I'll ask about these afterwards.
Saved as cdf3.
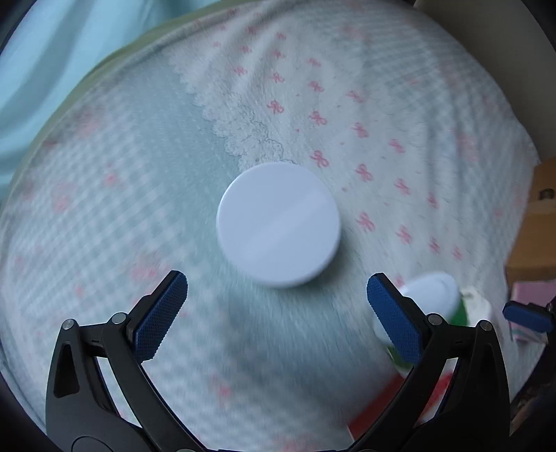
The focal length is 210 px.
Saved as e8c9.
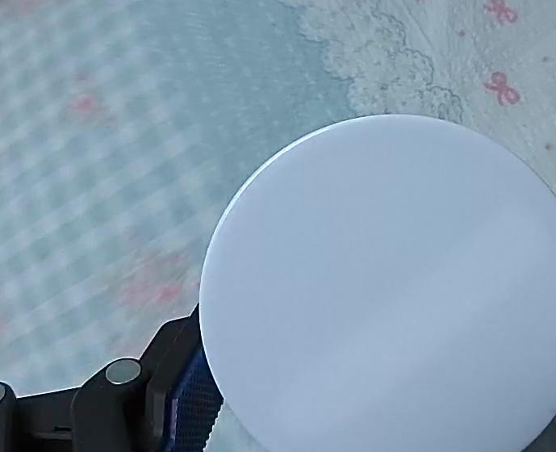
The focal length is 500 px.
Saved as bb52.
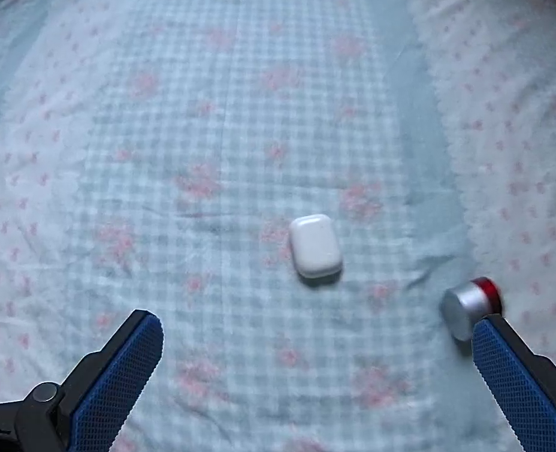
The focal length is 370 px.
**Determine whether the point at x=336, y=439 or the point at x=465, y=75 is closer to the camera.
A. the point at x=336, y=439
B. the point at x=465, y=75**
A

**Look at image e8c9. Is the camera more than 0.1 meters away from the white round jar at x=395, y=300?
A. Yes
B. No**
B

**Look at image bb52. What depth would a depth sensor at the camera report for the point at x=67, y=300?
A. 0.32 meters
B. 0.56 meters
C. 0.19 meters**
A

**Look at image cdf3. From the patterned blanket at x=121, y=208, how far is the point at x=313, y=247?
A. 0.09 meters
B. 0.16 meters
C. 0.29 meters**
B

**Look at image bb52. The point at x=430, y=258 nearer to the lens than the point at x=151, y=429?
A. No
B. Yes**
A

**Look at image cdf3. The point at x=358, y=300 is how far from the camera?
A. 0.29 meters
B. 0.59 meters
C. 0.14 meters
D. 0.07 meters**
C

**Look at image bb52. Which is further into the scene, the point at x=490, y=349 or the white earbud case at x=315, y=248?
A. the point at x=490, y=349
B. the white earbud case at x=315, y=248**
B

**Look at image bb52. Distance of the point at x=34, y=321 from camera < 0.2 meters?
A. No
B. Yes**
A

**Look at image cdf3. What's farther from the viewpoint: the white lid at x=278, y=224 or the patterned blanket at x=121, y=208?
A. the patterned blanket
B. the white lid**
A

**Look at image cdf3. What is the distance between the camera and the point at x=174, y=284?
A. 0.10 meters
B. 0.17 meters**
A

